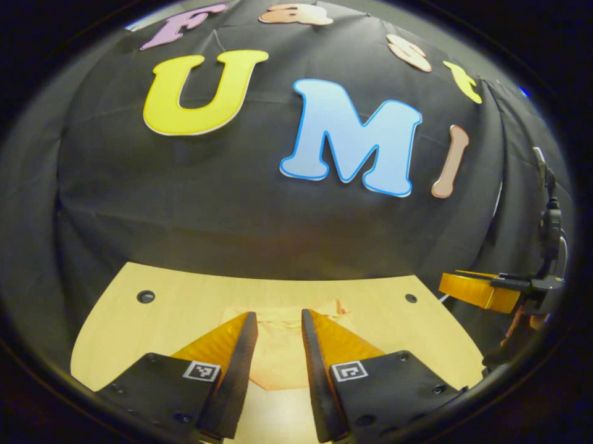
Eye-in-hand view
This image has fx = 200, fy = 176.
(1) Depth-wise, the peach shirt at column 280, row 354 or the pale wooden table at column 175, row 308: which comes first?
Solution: peach shirt
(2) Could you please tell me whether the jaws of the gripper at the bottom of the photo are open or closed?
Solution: The jaws are open, with a gap between them.
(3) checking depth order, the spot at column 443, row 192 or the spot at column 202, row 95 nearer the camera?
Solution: spot at column 202, row 95
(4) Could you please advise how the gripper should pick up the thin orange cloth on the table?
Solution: Please pinch a raised edge or fold gently and lift it slowly so that it doesn't slip or snag.
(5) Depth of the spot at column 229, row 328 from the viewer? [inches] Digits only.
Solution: 4.2
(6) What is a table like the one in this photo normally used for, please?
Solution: Supporting objects or working on.
